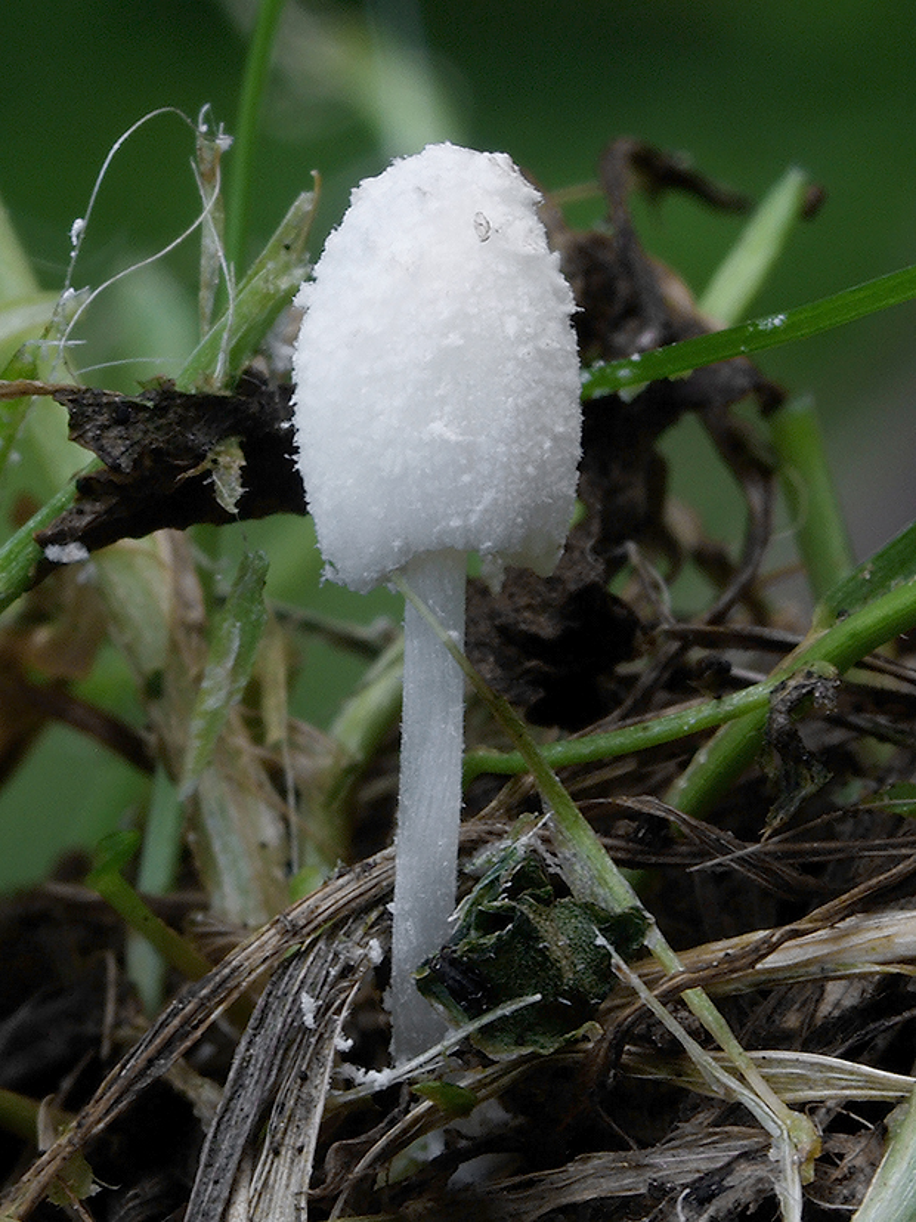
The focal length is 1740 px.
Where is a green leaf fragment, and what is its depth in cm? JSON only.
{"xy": [226, 667], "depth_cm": 8.7}
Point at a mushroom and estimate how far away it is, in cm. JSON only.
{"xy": [435, 461], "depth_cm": 6.7}
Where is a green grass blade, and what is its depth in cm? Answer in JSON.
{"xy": [624, 736], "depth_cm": 8.1}
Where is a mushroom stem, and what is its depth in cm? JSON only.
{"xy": [427, 792], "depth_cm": 7.4}
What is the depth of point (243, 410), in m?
0.081
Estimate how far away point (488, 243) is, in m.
0.068
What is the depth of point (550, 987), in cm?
7.1
